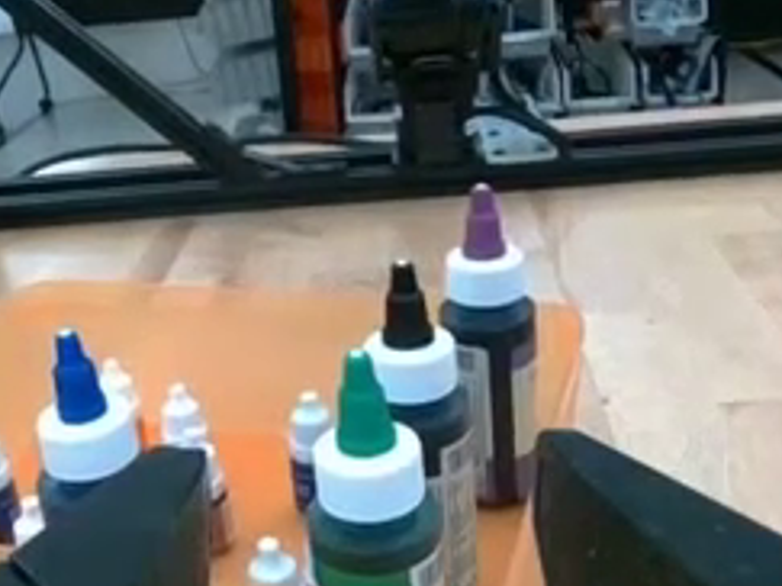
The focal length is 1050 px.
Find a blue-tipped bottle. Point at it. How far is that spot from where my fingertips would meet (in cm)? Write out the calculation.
Where the fingertips would meet: pixel (372, 468), depth ≈ 10.9 cm
Blue-tipped bottle: pixel (88, 433), depth ≈ 30.0 cm
Forward = object depth - fingertip depth = 30.0 - 10.9 = 19.1 cm
Right of the fingertips ≈ -6.3 cm
Down from the fingertips ≈ 2.2 cm
Straight-line distance = sqrt(forward^2 + right^2 + down^2) = sqrt(19.1^2 + (-6.3)^2 + 2.2^2) = 20.2 cm
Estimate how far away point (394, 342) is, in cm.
30.8
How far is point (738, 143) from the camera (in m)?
0.731
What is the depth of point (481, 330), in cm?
36.1
